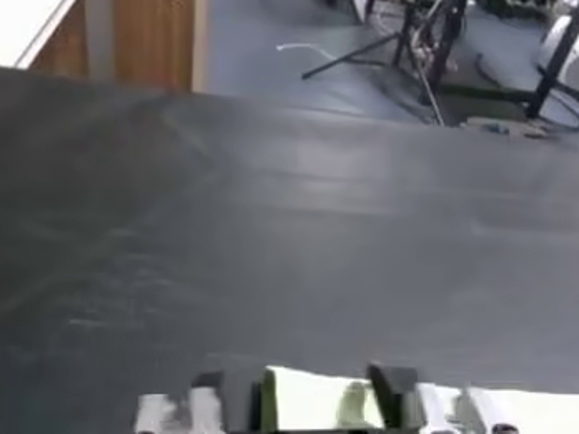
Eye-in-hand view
Input: How far back from the lens is pixel column 554, row 414? Round it. Reply in plain English.
Output: The distance between the lens and pixel column 554, row 414 is 23cm.
Input: Measure pixel column 14, row 429 to pixel column 270, row 190, straight line. Round it. Reply in plain English.
Output: The straight-line distance between pixel column 14, row 429 and pixel column 270, row 190 is 19cm.
Input: Order pixel column 218, row 178 and pixel column 172, row 54 by distance to the camera: which is closest? Reply in plain English.
Output: Comparing pixel column 218, row 178 and pixel column 172, row 54, the smaller distance from the camera belongs to pixel column 218, row 178.
